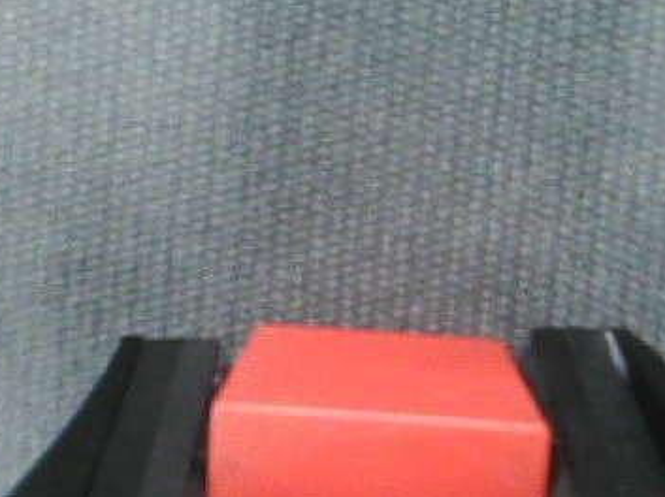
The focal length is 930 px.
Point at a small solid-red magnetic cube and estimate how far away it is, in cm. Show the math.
Pixel: (377, 458)
Edge pixels: (208, 476), (547, 476)
Span in pixels = 547 - 208 = 339 px
Real span ≈ 3.3 cm
Depth = focal length · real span / span in pixels = 930 · 3.3 / 339 = 9.1 cm
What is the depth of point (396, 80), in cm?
13.1
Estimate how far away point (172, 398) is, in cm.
9.7
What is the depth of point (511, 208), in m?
0.131
